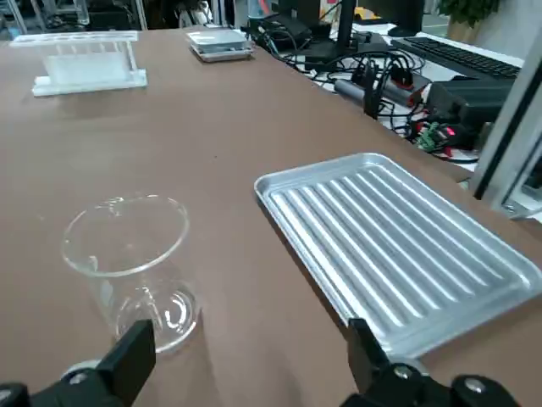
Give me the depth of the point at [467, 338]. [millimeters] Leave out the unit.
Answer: 261
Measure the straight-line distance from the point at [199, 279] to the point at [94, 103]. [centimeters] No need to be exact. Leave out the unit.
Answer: 51
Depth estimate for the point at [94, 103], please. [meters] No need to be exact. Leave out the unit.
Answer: 0.64
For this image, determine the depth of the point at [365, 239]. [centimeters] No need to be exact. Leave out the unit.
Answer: 35
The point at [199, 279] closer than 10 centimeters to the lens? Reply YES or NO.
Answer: NO
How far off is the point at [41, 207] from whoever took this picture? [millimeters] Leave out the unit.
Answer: 384
